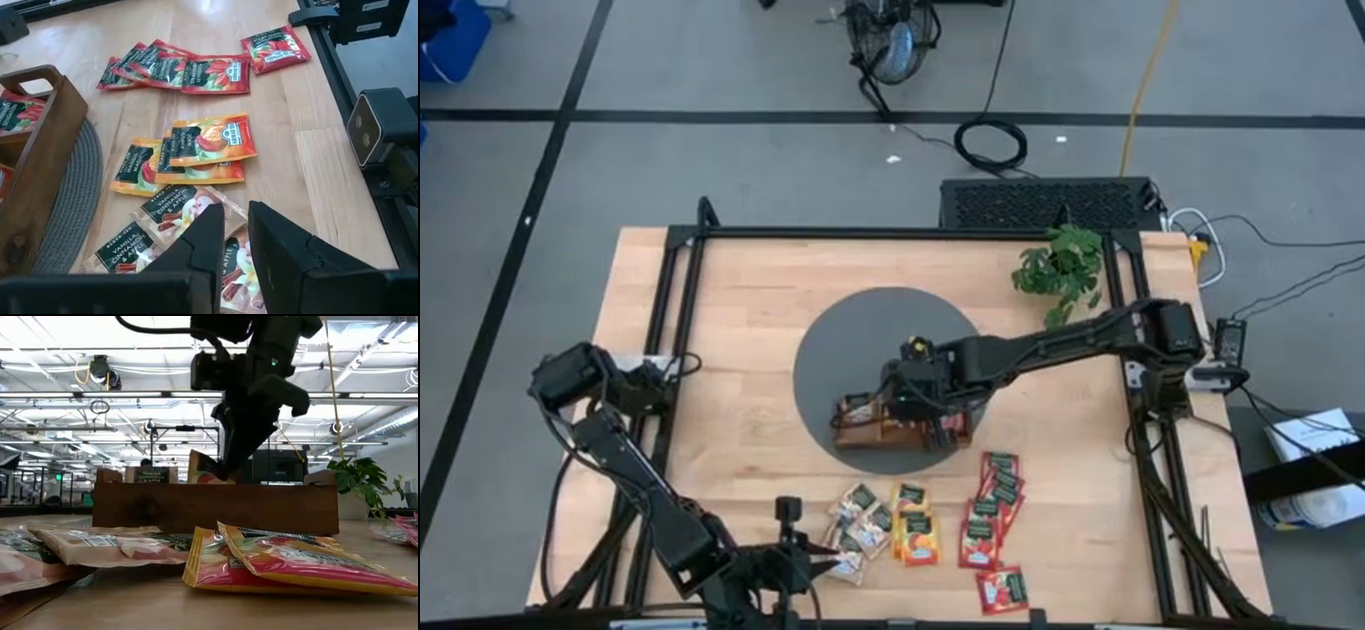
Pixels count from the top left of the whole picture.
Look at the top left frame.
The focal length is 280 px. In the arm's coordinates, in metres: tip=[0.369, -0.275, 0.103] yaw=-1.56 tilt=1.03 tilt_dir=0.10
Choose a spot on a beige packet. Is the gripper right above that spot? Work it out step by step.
Beige packet: at (236, 267)
Spot straight below the gripper: (245, 276)
Gap right in the picture: about -0.005 m
Gap up in the picture: about 0.007 m
Picture right, in the arm's axes = (cos(yaw), sin(yaw)) = (cos(-1.56), sin(-1.56)) = (0.011, -1.000)
Picture up, in the arm's axes = (-sin(yaw), cos(yaw)) = (1.000, 0.011)
Move = gap right * picture right + gap up * picture up = -0.005 * (0.011, -1.000) + 0.007 * (1.000, 0.011) = (0.007, 0.005) m
New position = tip + move = (0.369, -0.275) + (0.007, 0.005) = (0.376, -0.270) m
Length of the move = sqrt(0.007^2 + 0.005^2) = 0.009 m
Lined up (within 0.02 m)? 0.009 < 0.02, so yes
